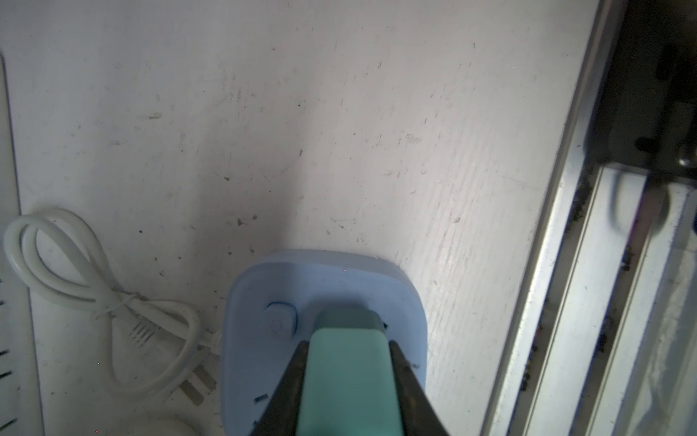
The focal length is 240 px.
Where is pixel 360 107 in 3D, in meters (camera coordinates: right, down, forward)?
(0.007, -0.054, 0.135)

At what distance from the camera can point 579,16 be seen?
0.12 meters

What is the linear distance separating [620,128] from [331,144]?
13.9 cm

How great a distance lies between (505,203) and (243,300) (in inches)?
5.54

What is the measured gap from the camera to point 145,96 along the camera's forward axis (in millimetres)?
148

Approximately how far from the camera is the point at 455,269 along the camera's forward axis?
0.441ft

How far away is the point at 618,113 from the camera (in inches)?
4.51

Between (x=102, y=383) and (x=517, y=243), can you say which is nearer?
(x=517, y=243)

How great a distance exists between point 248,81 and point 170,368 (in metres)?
0.17

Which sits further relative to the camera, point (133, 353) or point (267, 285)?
point (133, 353)

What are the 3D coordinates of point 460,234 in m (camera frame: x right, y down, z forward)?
(0.062, 0.011, 0.133)

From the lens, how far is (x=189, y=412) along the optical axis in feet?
0.51

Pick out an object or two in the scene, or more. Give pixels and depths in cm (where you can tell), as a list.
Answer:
- tied white cord [126,300]
- plug [349,386]
- small button [280,320]: 11.2 cm

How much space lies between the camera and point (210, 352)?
0.15 m

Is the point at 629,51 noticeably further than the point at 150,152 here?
No

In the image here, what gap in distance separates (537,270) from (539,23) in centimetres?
11.9

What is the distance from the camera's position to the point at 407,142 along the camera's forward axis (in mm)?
134

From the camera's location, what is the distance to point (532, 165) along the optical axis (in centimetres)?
12.8
